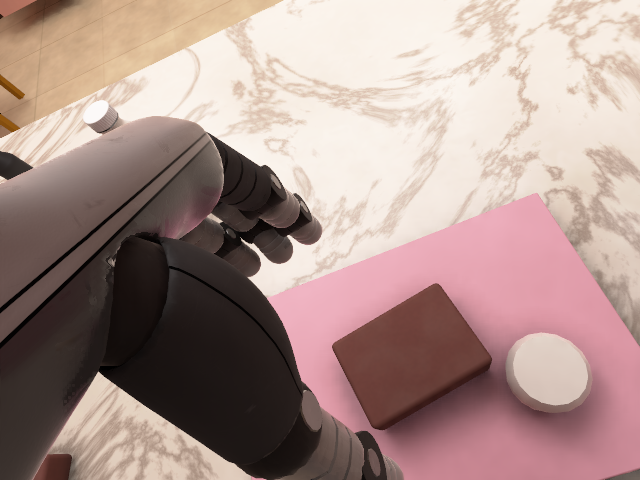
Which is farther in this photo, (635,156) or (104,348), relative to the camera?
(635,156)

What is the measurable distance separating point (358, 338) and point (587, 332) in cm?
24.2

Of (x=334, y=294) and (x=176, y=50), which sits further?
(x=176, y=50)

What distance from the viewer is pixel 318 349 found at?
1.731 feet

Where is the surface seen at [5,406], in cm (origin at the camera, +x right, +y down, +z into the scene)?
(-5.0, 2.7, 6.8)

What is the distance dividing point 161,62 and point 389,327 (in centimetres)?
77.5

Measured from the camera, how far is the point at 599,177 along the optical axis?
53.6 cm

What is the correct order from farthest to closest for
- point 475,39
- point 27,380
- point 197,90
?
point 197,90
point 475,39
point 27,380

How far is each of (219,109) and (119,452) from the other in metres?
0.580

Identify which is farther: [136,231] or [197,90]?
[197,90]

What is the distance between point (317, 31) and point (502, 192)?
1.576ft

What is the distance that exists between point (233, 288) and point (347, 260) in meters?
0.484

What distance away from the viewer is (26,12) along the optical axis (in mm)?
2965

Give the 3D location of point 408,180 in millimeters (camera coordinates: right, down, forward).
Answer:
(128, -86, 615)

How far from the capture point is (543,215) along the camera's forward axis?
51.7 centimetres

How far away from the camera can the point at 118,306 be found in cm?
9.2

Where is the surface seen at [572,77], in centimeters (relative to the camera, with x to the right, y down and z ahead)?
(36.0, -23.2, 60.8)

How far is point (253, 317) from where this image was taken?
11.1cm

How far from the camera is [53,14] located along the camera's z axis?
2.836 metres

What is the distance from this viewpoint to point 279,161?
27.56 inches

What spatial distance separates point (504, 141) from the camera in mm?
596

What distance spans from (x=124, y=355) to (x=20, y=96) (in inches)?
116.04

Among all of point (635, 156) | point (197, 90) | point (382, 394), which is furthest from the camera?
point (197, 90)
